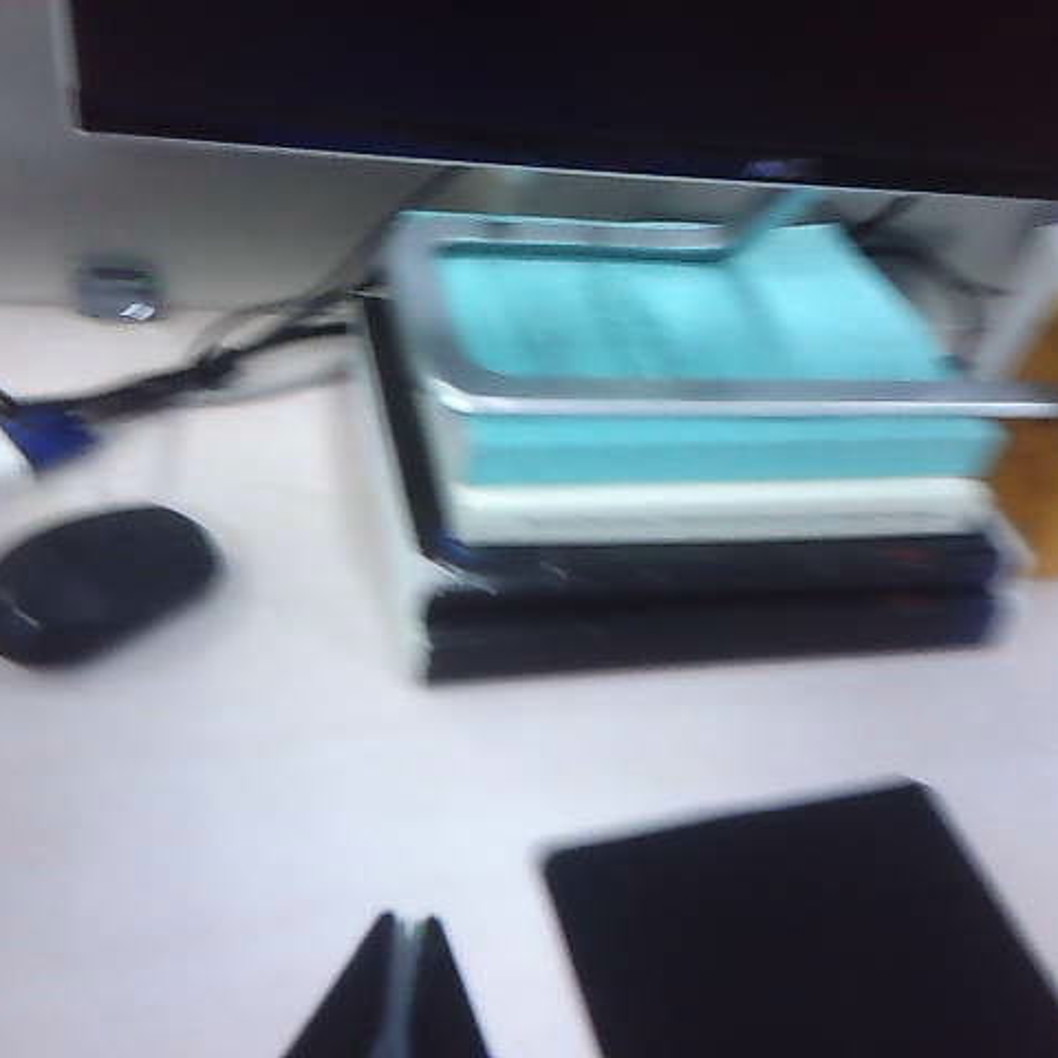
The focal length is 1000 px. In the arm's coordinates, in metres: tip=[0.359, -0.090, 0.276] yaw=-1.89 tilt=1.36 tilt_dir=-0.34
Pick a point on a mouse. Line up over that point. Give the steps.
Mouse: at (93, 578)
Where the gripper would land: below the picture
Error right in the picture ~ -0.131 m
Error up in the picture ~ 0.235 m
Picture right, in the arm's axes = (cos(yaw), sin(yaw)) = (cos(-1.89), sin(-1.89)) = (-0.314, -0.949)
Picture up, in the arm's axes = (-sin(yaw), cos(yaw)) = (0.949, -0.314)
Move = error right * picture right + error up * picture up = -0.131 * (-0.314, -0.949) + 0.235 * (0.949, -0.314) = (0.264, 0.051) m
Target = tip + move = (0.359, -0.090) + (0.264, 0.051) = (0.623, -0.039) m
Distance to move = sqrt(0.264**2 + 0.051**2) = 0.269 m
Lined up before moving (within 0.02 m)? 0.269 >= 0.02, so no
